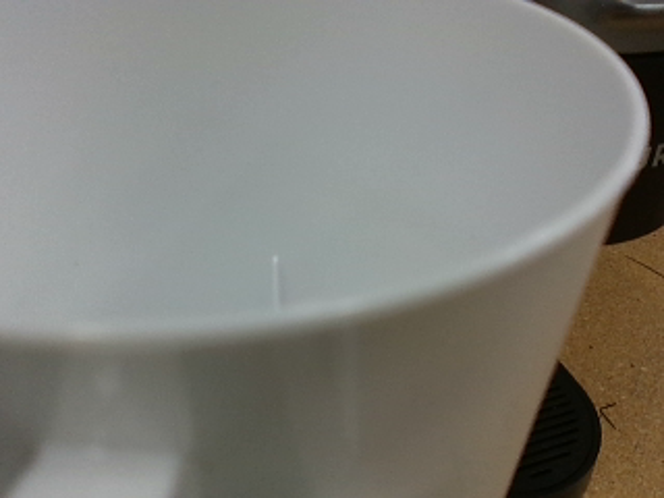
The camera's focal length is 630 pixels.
Which one is closer up, the point at column 561, row 380 or the point at column 625, row 330?

The point at column 561, row 380, by the look of it.

Give the depth of the point at column 536, row 430 relative to the camera. Use millimeters.

The point at column 536, row 430 sits about 388 mm away.

Okay, how far behind the point at column 642, row 214 does the point at column 528, row 453 sit in millimeters?

121 mm.

What depth would a depth sensor at the camera report for the point at column 617, row 254 in millimeters?

Close to 585 mm.

What's the camera's distance to the point at column 515, row 478 in millimeters?

Roughly 362 mm.

Estimate, in the real 3D scene, the distance from the point at column 528, row 453 to the point at column 617, row 254. Use millimeters.

Roughly 279 mm in a straight line.

